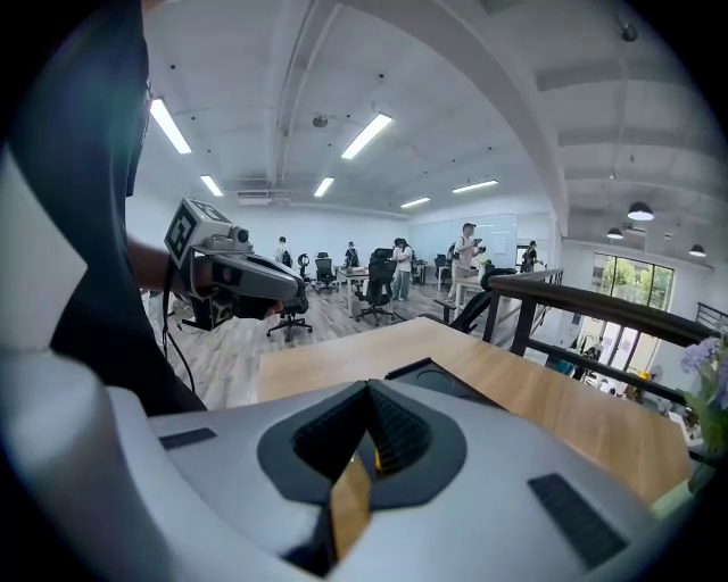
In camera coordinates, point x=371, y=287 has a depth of 260.4 centimetres.
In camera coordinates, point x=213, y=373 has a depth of 138.9 centimetres.
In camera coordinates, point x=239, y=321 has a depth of 275.6 centimetres.
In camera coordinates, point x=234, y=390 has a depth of 123.0 centimetres.
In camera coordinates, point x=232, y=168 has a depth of 287.5 centimetres.
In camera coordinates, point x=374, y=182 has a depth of 482.9 centimetres.
